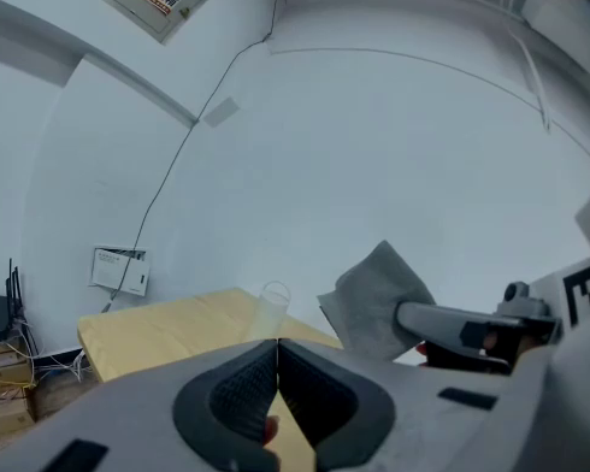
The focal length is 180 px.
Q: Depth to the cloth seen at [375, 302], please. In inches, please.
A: The cloth seen at [375, 302] sits about 6.1 inches away.
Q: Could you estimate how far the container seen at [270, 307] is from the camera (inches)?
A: About 12.0 inches.
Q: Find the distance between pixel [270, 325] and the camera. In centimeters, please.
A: 30.8 centimeters from the camera.
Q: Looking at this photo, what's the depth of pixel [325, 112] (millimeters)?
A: It's roughly 736 millimeters from the lens.
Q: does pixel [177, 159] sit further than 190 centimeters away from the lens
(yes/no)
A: no
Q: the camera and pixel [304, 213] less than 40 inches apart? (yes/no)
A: yes
